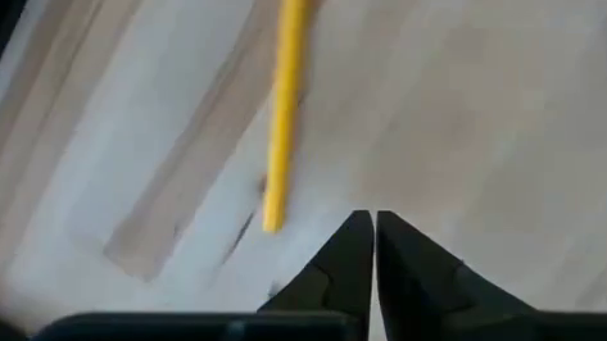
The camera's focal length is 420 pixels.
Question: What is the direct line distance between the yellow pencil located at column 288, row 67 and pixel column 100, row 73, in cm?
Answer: roughly 7.2 centimetres

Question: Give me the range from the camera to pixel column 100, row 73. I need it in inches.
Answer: roughly 6.5 inches

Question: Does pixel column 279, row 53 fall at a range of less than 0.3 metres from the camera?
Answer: yes

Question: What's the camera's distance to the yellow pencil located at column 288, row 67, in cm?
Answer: roughly 15.4 centimetres

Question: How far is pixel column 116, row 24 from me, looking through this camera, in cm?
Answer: roughly 16.0 centimetres

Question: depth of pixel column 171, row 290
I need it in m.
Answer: roughly 0.180 metres

